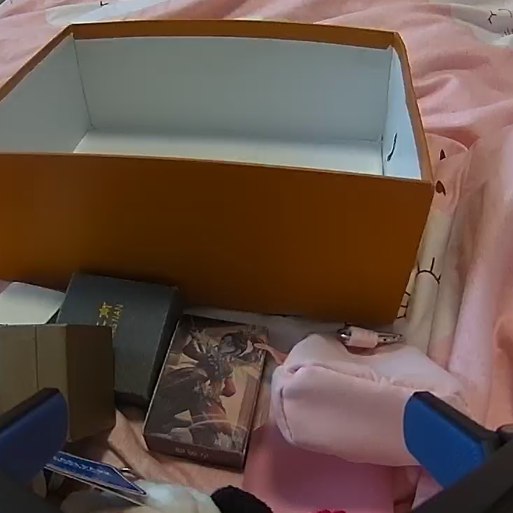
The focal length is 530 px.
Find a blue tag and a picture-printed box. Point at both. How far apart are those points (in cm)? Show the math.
Blue tag: at (93, 474), depth ≈ 20.7 cm
Picture-printed box: at (209, 393), depth ≈ 29.4 cm
Difference in the image plane ≈ 4.8 cm
Depth difference = 29.4 − 20.7 = 8.7 cm
Total distance = √(difference in the image plane² + depth difference²) = √(4.8² + 8.7²) = 9.9 cm
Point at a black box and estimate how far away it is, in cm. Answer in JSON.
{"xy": [121, 331], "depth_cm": 31.2}
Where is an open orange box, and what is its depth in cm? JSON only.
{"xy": [191, 233], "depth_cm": 30.1}
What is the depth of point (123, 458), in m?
0.279
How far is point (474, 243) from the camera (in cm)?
29.3
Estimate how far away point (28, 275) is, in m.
0.359
